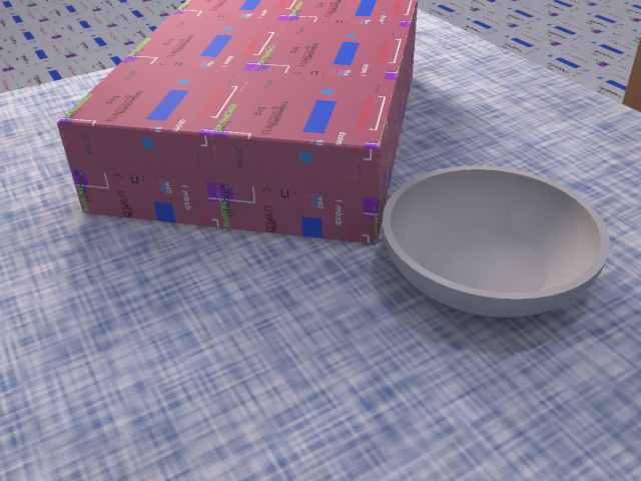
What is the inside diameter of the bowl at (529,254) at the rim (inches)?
3.1
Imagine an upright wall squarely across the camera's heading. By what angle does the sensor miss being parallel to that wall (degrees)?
38
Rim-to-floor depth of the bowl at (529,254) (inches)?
0.8
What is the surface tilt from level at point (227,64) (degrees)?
0
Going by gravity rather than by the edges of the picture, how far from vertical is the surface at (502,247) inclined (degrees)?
90
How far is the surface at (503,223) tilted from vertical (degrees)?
58
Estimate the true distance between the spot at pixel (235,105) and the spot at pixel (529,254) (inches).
5.5
